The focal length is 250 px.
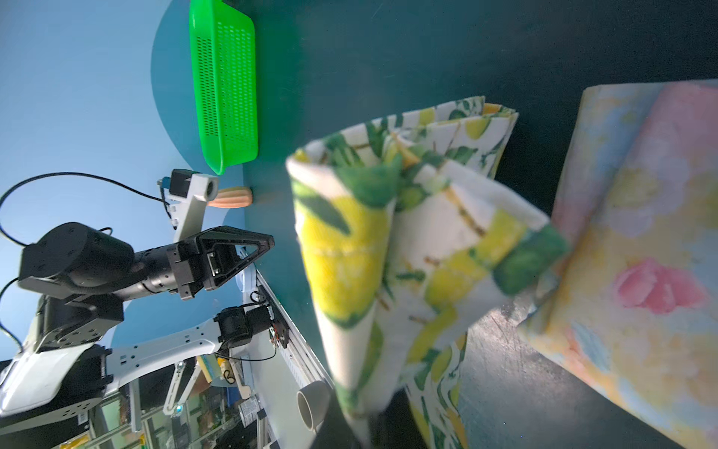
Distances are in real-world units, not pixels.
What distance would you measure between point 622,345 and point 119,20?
37.59 inches

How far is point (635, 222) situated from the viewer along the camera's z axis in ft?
0.424

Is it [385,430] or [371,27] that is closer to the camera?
[385,430]

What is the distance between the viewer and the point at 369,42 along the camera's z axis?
312 mm

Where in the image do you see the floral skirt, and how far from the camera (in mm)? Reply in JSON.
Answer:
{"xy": [640, 252], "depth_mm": 128}

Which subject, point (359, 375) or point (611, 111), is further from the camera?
point (611, 111)

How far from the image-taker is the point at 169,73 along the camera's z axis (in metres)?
0.670

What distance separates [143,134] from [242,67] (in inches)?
13.87

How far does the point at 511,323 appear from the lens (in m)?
0.222

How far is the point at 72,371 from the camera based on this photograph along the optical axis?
1.384 feet

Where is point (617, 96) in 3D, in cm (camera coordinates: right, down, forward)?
(15.4, -6.6, 14.8)

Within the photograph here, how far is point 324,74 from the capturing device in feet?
1.286

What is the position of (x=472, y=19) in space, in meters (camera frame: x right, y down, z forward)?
(0.100, -0.159, 0.217)

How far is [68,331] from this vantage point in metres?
0.292

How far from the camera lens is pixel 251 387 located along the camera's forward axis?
1.006 meters

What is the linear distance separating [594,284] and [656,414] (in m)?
0.064

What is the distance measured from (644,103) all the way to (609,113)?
0.014 metres

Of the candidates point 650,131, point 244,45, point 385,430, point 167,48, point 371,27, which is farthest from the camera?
point 167,48

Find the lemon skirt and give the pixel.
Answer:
(388, 241)
